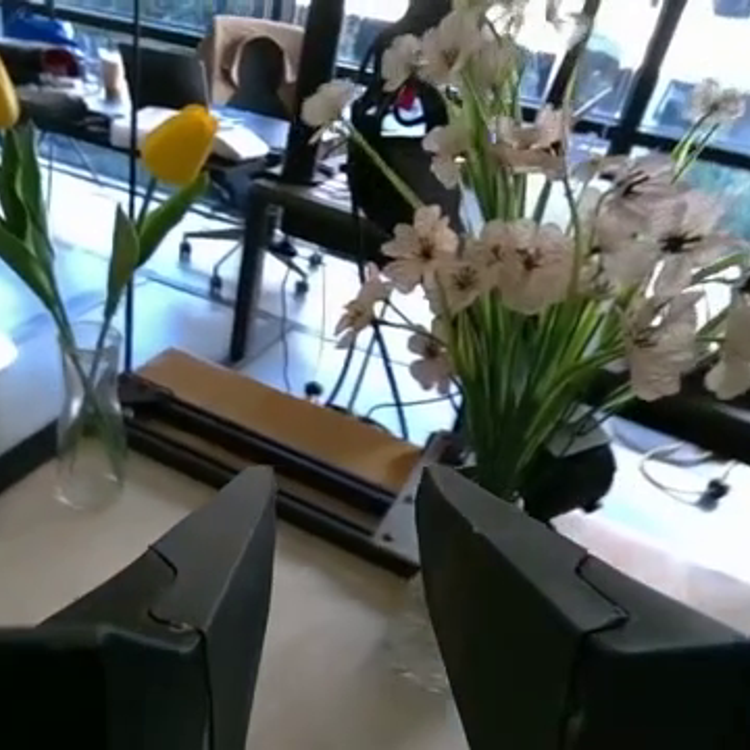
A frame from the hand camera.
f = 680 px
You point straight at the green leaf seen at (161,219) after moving 8.7 cm to the left and 0.8 cm up.
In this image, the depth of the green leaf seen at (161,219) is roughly 40.8 cm.
